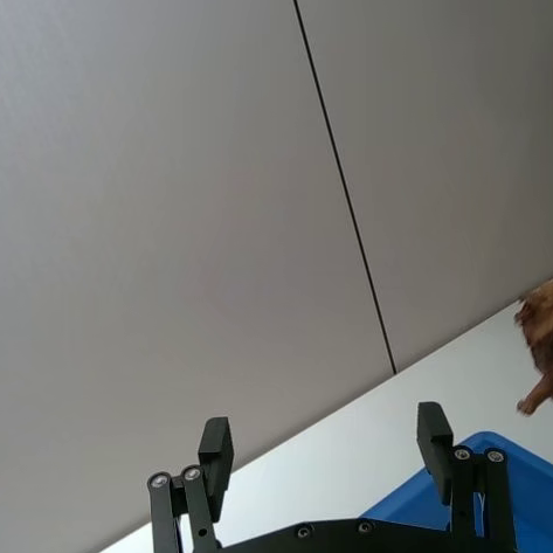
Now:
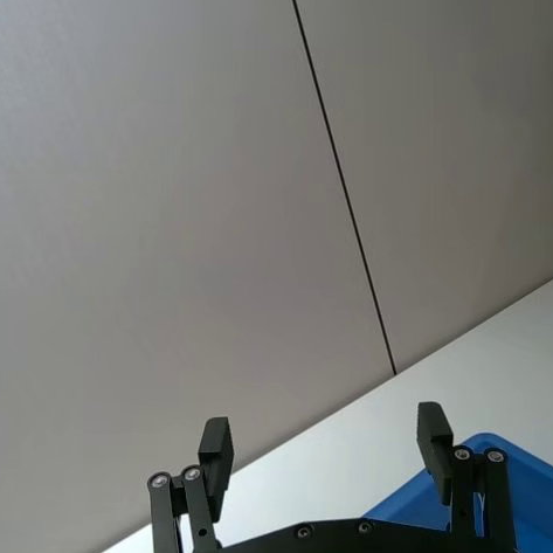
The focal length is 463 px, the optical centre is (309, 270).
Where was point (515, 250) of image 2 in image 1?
[515, 250]
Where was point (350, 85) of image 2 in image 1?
[350, 84]
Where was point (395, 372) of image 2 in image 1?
[395, 371]
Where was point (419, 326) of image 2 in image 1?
[419, 326]
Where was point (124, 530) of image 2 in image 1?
[123, 529]
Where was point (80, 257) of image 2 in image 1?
[79, 256]
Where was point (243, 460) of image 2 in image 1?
[243, 459]
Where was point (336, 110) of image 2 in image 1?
[336, 109]
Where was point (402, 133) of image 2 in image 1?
[403, 133]
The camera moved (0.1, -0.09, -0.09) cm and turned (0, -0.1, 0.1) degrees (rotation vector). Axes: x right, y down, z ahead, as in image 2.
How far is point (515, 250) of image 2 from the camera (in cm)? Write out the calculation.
In image 1: (515, 250)
Lens distortion: small
With the camera's turn undone = (515, 250) rotated by (0, 0.1, -0.1) degrees = (516, 250)
Shift in x = 516 - 515 = 1 px, too small to triangulate
Estimated depth ≈ 69.0 cm
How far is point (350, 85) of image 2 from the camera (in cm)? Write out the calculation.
In image 1: (350, 84)
Lens distortion: small
With the camera's turn undone = (350, 84) rotated by (0, 0.1, -0.1) degrees = (350, 84)
Shift in y = 84 - 85 = -1 px, too small to triangulate
Estimated depth ≈ 52.6 cm
